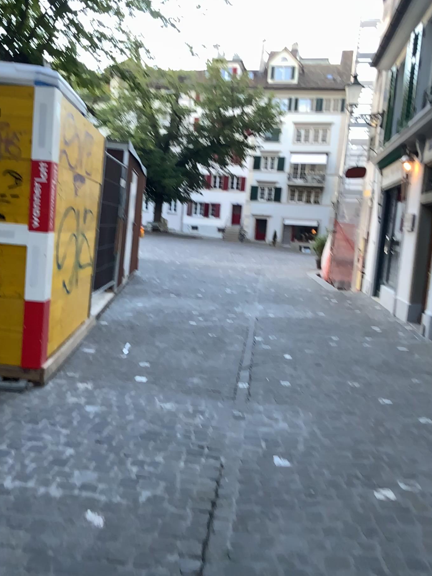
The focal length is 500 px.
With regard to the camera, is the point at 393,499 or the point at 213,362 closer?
the point at 393,499

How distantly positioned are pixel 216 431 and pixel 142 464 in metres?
0.61

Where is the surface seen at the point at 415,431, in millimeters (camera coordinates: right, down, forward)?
(1278, 919, 3266)

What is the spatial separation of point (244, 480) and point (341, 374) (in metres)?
2.05

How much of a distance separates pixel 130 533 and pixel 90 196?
3.30 m

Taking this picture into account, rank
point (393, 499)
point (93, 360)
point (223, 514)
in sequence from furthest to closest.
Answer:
point (93, 360), point (393, 499), point (223, 514)

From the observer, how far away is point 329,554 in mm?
2118

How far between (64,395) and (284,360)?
6.94 feet

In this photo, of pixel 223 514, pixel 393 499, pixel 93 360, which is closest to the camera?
pixel 223 514

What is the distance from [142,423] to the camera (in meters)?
3.30

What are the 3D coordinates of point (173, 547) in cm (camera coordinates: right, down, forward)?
(-17, 105, 207)

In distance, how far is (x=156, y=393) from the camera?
13.3 ft

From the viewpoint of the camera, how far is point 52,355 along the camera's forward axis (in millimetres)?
4149

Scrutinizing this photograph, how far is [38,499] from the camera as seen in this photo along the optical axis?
7.46ft

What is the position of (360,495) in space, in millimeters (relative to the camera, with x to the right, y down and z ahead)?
(721, 1034, 2544)

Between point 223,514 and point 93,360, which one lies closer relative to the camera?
point 223,514

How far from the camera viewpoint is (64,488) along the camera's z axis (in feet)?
7.85

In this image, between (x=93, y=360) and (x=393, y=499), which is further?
(x=93, y=360)

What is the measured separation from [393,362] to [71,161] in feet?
11.7

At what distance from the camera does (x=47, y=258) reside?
12.4 ft

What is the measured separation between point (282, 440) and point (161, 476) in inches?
32.1

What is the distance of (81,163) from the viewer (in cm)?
453

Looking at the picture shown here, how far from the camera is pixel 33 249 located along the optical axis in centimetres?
364
